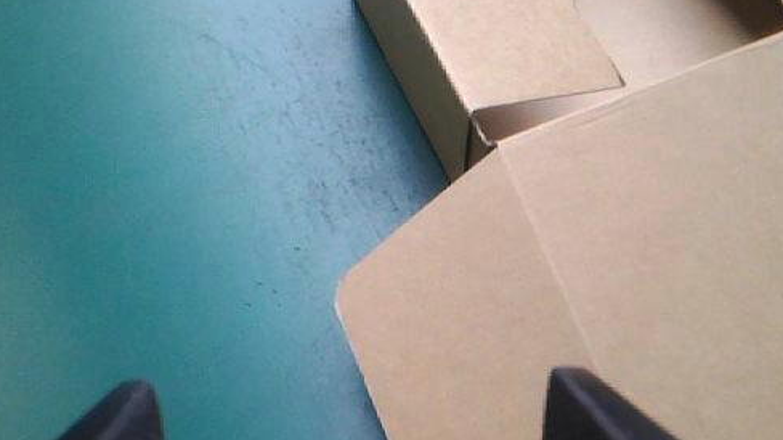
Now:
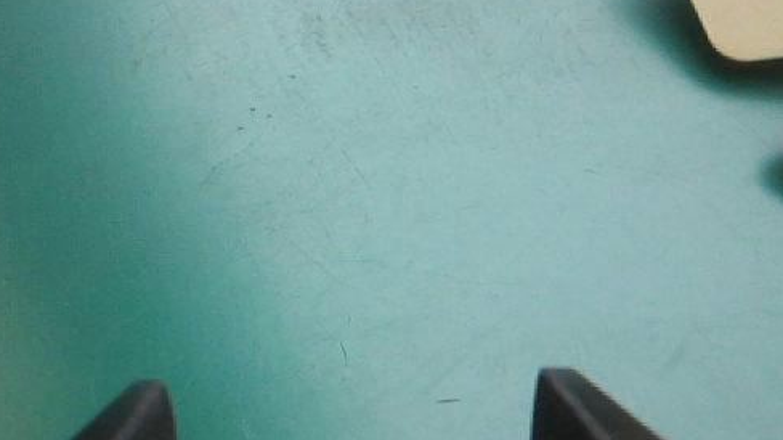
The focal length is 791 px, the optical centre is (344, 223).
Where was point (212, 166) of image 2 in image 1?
[220, 344]
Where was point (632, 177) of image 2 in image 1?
hidden
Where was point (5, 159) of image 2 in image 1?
[24, 328]
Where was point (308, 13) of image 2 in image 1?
[314, 179]
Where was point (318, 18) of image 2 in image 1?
[323, 185]
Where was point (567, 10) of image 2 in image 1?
hidden
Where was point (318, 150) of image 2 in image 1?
[321, 332]
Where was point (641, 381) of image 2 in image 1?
out of view
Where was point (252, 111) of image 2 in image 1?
[259, 286]
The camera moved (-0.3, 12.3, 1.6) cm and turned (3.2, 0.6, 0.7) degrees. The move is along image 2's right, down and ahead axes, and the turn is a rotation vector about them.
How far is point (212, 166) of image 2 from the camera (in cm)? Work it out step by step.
Same point in image 1: (220, 344)
Lens distortion: small
With the camera's turn undone = (220, 344) rotated by (-3.2, -0.6, -0.7) degrees = (212, 391)
Shift in y = 391 - 166 = 225 px
Pixels from centre = 391 - 223 = 168 px
Depth = (focal length * move down - pixels from centre * move ahead) / shift = (791 * 12.3 - 168 * 1.6) / 225 = (9729.3 - 268.8) / 225 = 9460.5 / 225 = 42.0 cm
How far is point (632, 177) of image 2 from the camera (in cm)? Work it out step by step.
Same point in image 1: hidden, so can't triangulate
Depth by eye: about 38.5 cm
